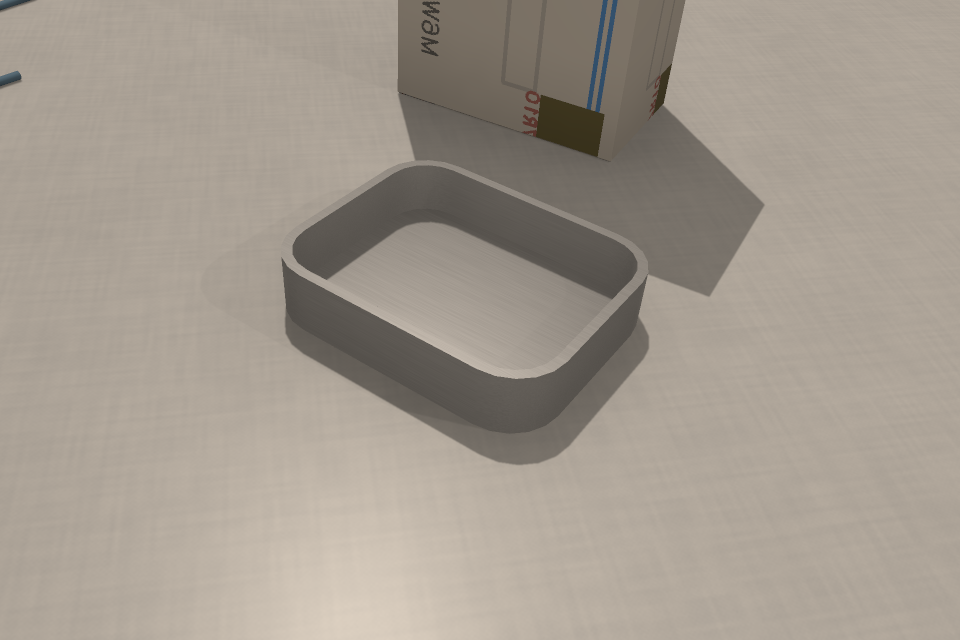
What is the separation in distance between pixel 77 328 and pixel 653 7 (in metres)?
0.22

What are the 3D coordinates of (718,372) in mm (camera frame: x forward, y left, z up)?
(266, -68, -15)

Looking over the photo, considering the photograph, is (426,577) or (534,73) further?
(534,73)

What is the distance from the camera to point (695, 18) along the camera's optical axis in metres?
0.46

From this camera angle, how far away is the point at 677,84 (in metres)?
0.41

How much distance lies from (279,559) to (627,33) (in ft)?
0.69

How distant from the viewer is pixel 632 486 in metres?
0.23

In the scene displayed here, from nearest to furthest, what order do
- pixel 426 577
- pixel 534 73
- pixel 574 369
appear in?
pixel 426 577 → pixel 574 369 → pixel 534 73

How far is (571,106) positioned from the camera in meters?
0.35

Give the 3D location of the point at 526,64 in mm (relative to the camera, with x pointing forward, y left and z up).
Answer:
(345, -17, 95)

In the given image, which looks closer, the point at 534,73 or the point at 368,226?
the point at 368,226

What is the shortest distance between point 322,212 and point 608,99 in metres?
0.12

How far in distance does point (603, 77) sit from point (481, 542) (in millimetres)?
187

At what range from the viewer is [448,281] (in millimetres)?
285

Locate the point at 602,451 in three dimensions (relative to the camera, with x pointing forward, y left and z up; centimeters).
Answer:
(24.0, -3.2, -3.4)

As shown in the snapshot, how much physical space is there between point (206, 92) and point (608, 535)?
0.828 ft

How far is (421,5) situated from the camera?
35.4 centimetres

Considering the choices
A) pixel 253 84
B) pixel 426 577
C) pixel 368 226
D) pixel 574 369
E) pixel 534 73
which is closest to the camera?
pixel 426 577

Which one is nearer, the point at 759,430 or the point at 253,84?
the point at 759,430

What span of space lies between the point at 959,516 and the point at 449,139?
21.7 cm

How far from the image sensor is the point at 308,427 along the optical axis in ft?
0.79

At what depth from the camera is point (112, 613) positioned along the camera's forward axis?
196 mm

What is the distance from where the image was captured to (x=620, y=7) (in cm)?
31.5
